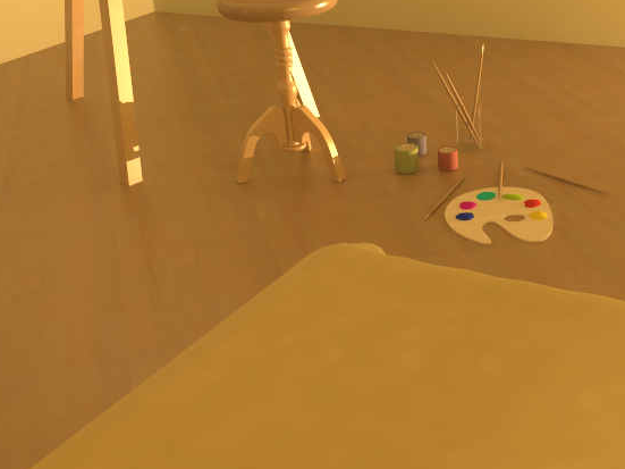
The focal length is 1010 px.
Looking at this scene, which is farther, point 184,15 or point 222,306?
point 184,15

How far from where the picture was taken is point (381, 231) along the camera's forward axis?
2.68 m

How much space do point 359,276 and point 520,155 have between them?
1692 mm

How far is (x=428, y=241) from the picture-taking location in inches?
102

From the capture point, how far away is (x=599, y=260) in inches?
95.1

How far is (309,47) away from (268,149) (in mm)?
1297

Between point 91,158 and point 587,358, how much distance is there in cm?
243

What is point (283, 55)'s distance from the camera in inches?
117

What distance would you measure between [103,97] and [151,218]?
130 centimetres

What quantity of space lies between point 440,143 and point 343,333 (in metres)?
1.95

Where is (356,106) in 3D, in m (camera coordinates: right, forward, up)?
(0.16, 3.68, 0.47)

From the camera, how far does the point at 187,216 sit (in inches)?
114

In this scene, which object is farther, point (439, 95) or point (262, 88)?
point (262, 88)

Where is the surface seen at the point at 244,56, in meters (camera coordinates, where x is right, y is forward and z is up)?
(-0.30, 4.45, 0.78)

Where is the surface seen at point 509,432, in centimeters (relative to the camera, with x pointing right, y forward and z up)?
(23, 115, -23)

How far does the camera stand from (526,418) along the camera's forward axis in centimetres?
117

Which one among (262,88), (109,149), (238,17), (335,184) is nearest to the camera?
(238,17)

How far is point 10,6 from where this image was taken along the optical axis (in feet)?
15.3

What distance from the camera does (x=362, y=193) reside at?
2.93 metres

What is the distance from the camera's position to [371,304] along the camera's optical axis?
145 centimetres

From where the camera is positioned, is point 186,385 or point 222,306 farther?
point 222,306

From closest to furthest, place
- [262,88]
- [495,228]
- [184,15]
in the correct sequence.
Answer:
[495,228]
[262,88]
[184,15]

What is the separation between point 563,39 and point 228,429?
3416mm
